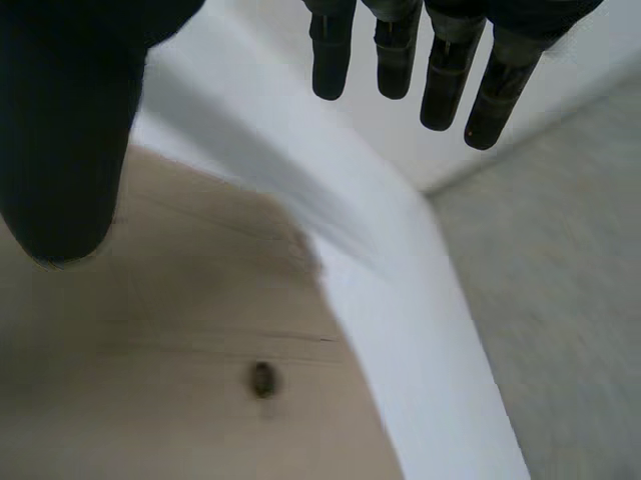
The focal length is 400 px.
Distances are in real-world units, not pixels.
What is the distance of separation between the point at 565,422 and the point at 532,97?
1.853ft

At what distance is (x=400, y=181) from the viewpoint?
81.6cm

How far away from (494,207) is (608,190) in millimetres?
189

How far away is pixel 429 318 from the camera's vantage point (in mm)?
563

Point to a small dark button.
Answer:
[262, 380]

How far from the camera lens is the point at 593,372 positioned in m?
0.560

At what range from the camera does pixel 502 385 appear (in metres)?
0.632

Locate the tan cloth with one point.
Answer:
[181, 371]

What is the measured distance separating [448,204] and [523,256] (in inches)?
8.34

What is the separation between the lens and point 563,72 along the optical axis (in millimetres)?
709

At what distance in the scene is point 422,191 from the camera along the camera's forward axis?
0.894 meters

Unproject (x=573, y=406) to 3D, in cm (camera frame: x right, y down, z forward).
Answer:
(36.6, 24.3, 55.8)

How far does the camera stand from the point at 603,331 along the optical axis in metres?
0.573

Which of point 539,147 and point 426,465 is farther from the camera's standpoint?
point 539,147

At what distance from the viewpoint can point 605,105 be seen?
72.4 centimetres

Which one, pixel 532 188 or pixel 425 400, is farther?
pixel 532 188

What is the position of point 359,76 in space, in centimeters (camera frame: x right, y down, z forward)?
(7.2, -27.4, 67.3)

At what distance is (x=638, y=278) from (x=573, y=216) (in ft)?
0.470

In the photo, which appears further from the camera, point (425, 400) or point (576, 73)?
point (576, 73)
